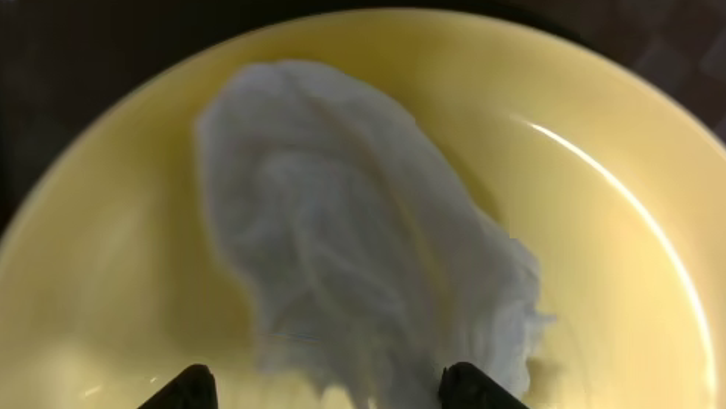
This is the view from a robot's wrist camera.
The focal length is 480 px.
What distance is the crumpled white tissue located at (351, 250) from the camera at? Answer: ~10.0 centimeters
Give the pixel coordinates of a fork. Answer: I can't see the fork here.
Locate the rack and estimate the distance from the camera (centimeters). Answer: This photo doesn't show any rack.
